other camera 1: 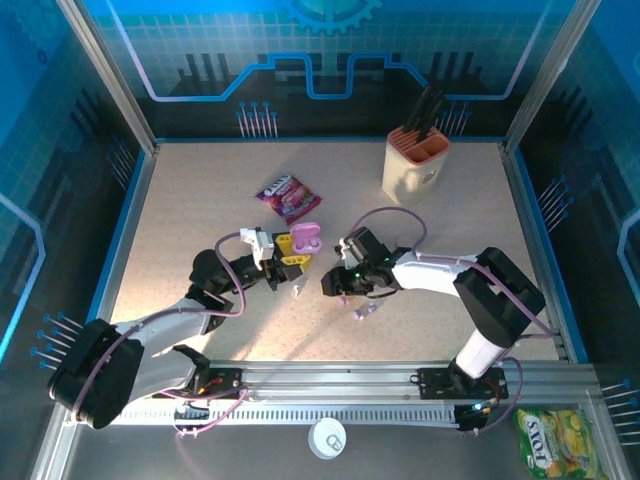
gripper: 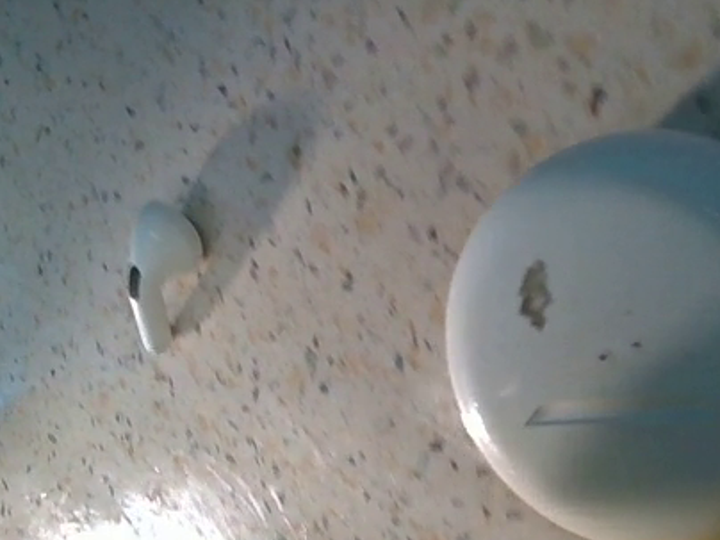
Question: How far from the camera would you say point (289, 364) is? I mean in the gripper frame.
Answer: ~137 millimeters

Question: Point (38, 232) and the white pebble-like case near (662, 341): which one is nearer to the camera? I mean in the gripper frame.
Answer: The white pebble-like case near (662, 341)

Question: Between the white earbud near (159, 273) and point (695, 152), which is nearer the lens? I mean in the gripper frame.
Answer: Point (695, 152)

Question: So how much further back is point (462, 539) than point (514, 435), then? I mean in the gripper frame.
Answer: ~37 millimeters

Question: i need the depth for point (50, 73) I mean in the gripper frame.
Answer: ~181 millimeters

